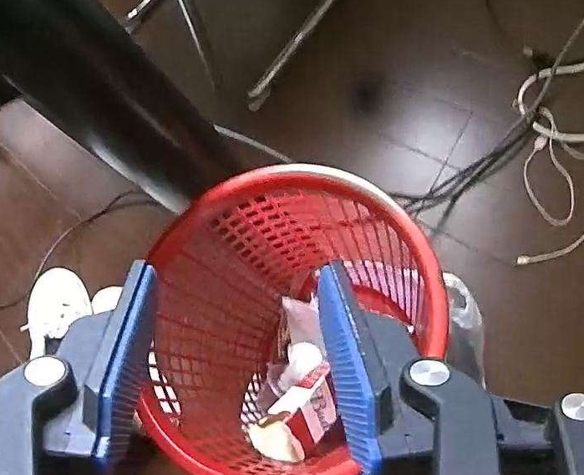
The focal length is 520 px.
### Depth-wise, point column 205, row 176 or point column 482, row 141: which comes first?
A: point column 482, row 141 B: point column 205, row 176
B

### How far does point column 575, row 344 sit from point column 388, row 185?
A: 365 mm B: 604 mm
A

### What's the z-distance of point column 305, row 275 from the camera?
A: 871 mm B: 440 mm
B

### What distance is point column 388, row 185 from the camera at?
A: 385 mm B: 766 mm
B

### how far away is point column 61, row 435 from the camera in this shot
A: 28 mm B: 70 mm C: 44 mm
B

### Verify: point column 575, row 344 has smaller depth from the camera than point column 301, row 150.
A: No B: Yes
B

